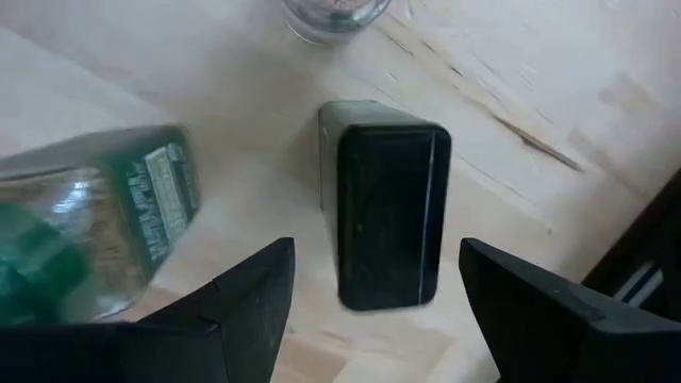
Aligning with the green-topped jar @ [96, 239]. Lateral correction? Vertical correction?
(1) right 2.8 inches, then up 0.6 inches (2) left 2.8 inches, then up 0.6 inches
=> 2
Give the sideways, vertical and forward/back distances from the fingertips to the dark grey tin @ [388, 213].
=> Right 0.0 inches, then up 0.7 inches, then back 0.3 inches
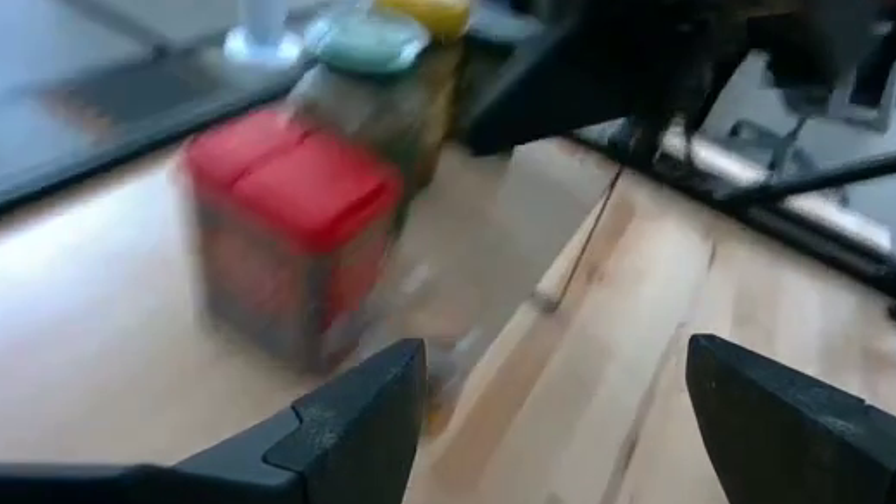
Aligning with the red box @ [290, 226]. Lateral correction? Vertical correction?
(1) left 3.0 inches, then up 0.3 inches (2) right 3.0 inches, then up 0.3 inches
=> 1
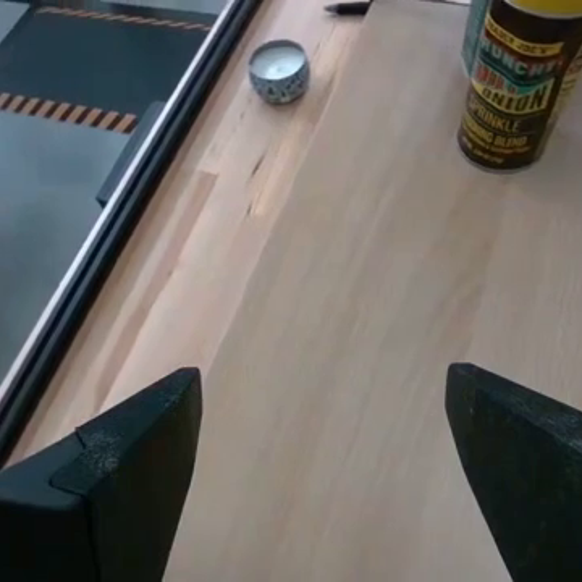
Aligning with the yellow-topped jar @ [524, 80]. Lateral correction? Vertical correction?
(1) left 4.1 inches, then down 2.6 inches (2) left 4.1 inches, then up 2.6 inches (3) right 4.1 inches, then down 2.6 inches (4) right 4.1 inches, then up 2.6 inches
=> 4
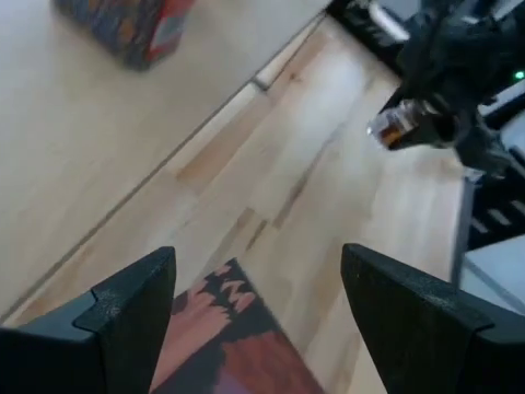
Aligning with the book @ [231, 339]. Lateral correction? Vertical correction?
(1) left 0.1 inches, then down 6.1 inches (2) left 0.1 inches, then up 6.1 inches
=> 1
